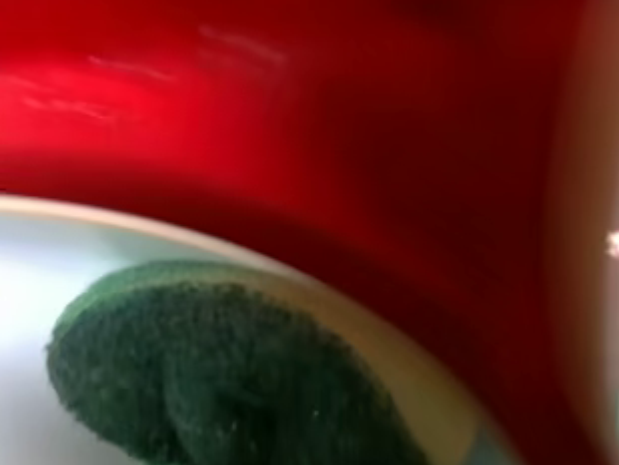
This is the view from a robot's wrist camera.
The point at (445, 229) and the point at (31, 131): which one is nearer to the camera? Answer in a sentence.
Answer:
Of the point at (31, 131) and the point at (445, 229), the one nearer the lens is the point at (31, 131).
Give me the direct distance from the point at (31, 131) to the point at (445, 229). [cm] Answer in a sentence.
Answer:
The Euclidean distance from the point at (31, 131) to the point at (445, 229) measures 6.0 cm.
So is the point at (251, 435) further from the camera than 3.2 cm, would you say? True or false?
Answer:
True
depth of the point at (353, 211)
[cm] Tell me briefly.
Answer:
The depth of the point at (353, 211) is 9.5 cm.
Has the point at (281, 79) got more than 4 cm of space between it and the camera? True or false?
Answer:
True
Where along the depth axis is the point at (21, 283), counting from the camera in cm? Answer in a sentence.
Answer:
The point at (21, 283) has a depth from the camera of 8.2 cm.
